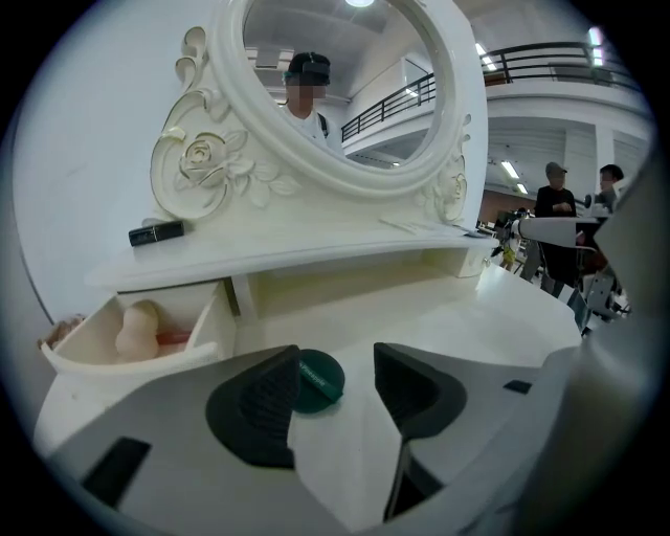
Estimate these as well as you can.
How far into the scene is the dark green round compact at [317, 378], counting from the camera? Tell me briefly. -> Along the camera's viewing axis, the dark green round compact at [317, 378] is 10.2 centimetres out.
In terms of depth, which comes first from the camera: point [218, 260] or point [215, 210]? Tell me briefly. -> Out of point [218, 260] and point [215, 210], closest to the camera is point [218, 260].
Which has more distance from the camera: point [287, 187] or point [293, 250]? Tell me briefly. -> As for point [293, 250] and point [287, 187], the farther away is point [287, 187].
